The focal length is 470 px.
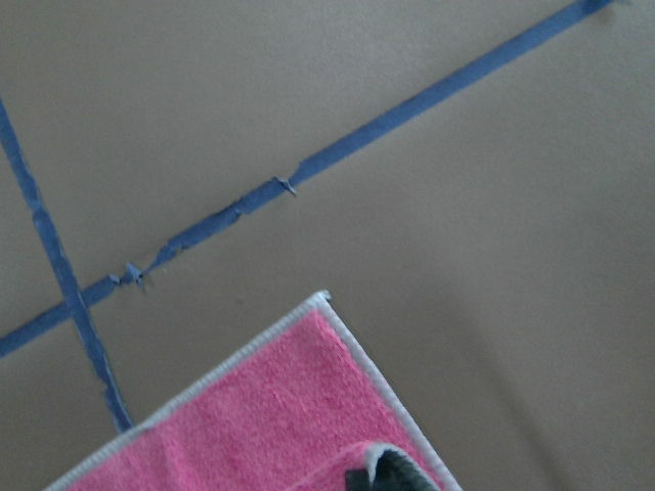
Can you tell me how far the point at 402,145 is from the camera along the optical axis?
23.8cm

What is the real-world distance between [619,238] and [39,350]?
0.295 meters

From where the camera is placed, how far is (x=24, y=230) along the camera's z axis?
26.4 cm

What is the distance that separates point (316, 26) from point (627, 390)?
233 millimetres

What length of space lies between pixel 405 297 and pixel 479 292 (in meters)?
0.034

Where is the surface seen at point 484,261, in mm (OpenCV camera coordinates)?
(74, 8, 224)

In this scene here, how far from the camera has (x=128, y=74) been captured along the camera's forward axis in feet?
0.886

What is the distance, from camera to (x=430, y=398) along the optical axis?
21.8cm

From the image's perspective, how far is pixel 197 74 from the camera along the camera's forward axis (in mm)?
263

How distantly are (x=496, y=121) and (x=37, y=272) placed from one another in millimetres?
255

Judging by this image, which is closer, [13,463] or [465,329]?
[465,329]

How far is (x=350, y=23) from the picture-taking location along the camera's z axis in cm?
25.3

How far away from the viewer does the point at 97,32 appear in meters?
0.278

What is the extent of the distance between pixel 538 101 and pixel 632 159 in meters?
0.051

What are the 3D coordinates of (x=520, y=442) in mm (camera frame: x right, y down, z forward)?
(85, 88, 209)

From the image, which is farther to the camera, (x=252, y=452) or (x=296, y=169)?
(x=296, y=169)

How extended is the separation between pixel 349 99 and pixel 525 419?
17.5 centimetres

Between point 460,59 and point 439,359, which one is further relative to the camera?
point 460,59

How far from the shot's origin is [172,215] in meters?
0.252

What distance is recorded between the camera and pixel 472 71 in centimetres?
23.9

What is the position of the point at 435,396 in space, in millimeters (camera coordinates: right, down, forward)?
(49, 70, 217)
